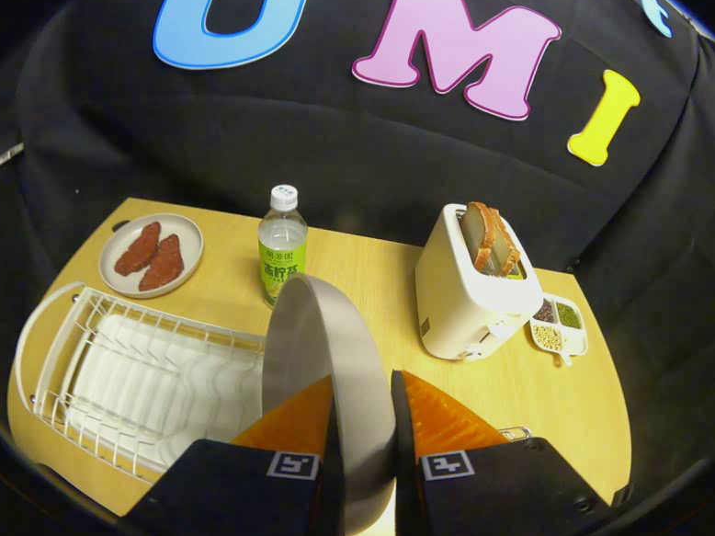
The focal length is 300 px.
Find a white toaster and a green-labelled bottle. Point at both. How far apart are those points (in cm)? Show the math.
White toaster: pixel (469, 292), depth ≈ 32.6 cm
Green-labelled bottle: pixel (282, 245), depth ≈ 32.5 cm
Offset in the image plane ≈ 21.8 cm
Depth offset = 32.6 - 32.5 = 0.1 cm
Total distance = sqrt(offset in the image plane^2 + depth offset^2) = sqrt(21.8^2 + 0.1^2) = 21.8 cm
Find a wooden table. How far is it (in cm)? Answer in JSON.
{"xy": [571, 402], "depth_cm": 38.4}
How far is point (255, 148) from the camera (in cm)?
49.4
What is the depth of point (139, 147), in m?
0.445
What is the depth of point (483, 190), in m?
0.621
